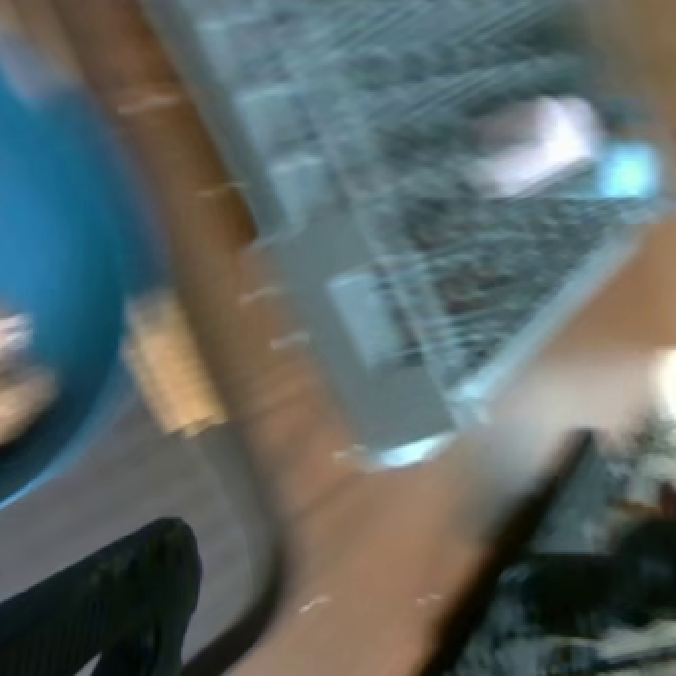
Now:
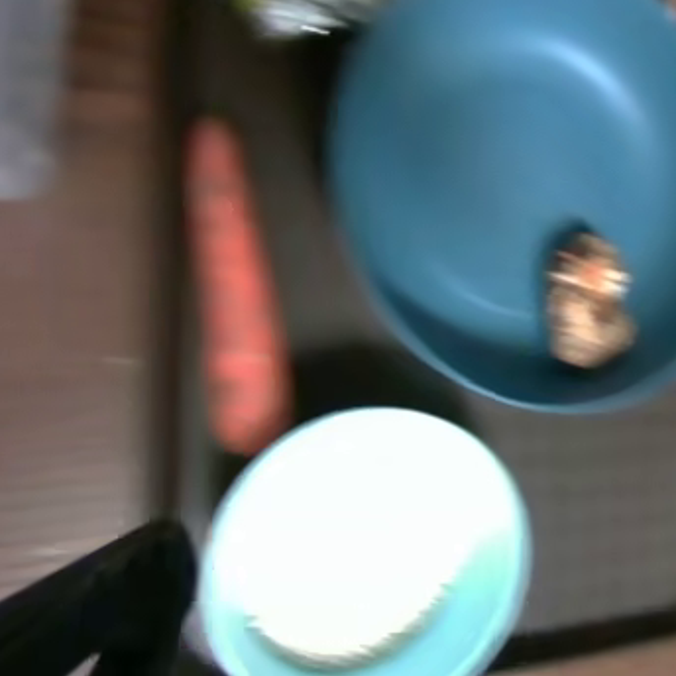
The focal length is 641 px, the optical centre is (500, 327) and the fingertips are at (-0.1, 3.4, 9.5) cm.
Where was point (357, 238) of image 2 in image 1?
out of view
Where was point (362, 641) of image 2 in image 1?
out of view
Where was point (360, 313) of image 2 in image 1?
out of view
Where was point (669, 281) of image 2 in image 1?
[76, 307]
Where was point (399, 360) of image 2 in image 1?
out of view
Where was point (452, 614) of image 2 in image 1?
out of view
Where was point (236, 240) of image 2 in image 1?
out of view
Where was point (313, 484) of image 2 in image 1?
out of view
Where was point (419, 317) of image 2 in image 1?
out of view
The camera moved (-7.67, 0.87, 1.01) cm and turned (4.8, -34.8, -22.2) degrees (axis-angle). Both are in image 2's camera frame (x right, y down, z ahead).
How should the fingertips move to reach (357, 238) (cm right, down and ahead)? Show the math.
Same point in image 1: out of view, so can't triangulate
Depth by eye ≈ 26.5 cm
Right of the camera = (x - centre x) · depth / focal length = (357 - 500) · 26.5 / 641 = -5.9 cm
Down from the camera = (y - centre y) · depth / focal length = (238 - 327) · 26.5 / 641 = -3.7 cm
From the fingertips = (right, down, depth) - fingertips = (-5.9, -3.7, 26.5) - (-0.1, 3.4, 9.5) = (-5.8, -7.1, 17.0) cm
Would the fingertips close on that exact spot? no
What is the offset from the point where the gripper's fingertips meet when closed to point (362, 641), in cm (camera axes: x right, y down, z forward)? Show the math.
Same point in image 1: out of view, so can't triangulate
Depth by eye ≈ 27.1 cm
Right of the camera = (x - centre x) · depth / focal length = (362 - 500) · 27.1 / 641 = -5.8 cm
Down from the camera = (y - centre y) · depth / focal length = (641 - 327) · 27.1 / 641 = 13.3 cm
From the fingertips = (right, down, depth) - fingertips = (-5.8, 13.3, 27.1) - (-0.1, 3.4, 9.5) = (-5.7, 9.9, 17.6) cm
Would the fingertips close on that exact spot? no
